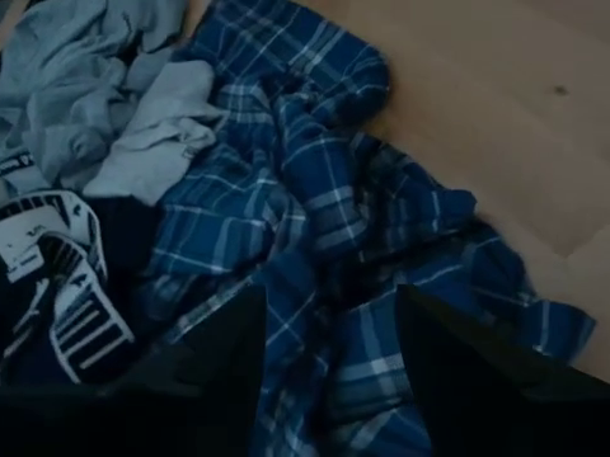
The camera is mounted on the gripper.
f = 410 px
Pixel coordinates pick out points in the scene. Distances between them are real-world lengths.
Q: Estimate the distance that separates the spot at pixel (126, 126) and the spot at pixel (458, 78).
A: 22.8 centimeters
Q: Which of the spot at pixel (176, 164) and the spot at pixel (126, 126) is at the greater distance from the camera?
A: the spot at pixel (126, 126)
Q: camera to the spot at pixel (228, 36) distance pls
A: 31.3 centimeters
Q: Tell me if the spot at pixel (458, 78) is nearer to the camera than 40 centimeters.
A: yes
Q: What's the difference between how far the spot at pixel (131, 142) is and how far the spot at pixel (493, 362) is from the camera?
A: 20.9 centimeters
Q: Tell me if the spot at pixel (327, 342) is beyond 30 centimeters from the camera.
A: no
